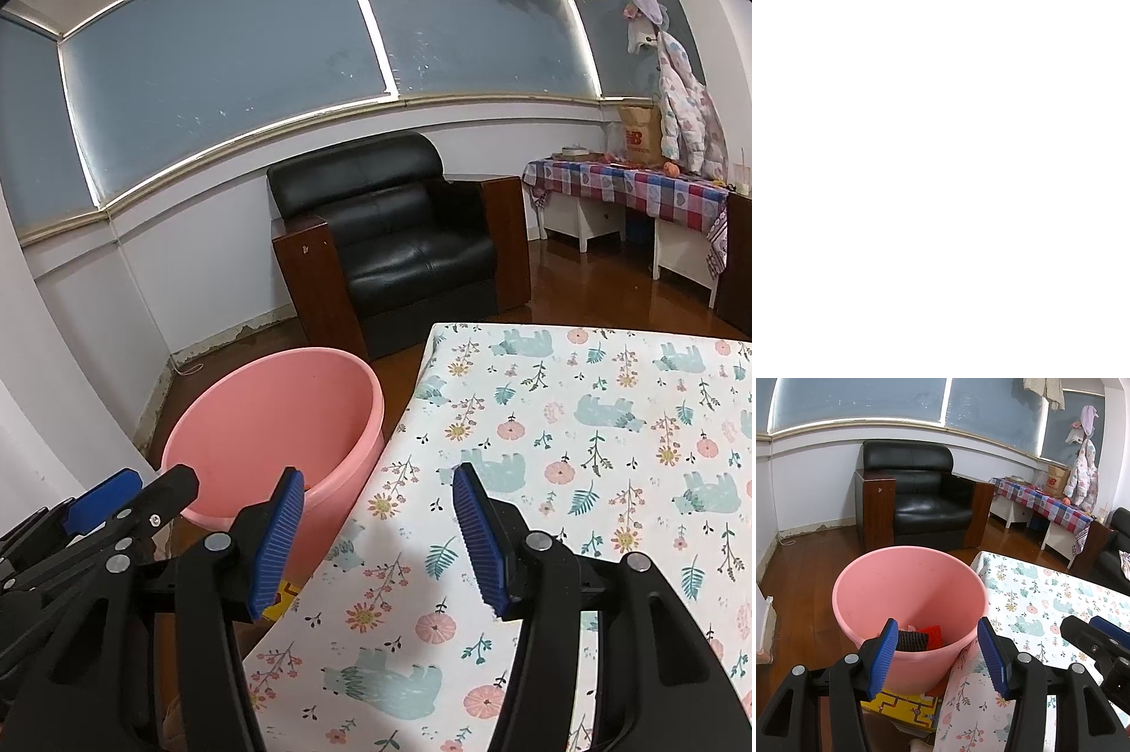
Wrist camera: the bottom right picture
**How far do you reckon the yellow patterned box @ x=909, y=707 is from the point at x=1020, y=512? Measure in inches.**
89in

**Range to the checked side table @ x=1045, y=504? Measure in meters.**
1.59m

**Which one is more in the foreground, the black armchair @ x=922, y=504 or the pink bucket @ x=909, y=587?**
the pink bucket

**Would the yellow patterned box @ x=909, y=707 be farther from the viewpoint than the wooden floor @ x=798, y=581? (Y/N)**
N

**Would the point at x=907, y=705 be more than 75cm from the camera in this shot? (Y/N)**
N

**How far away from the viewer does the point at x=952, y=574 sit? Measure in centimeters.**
34cm

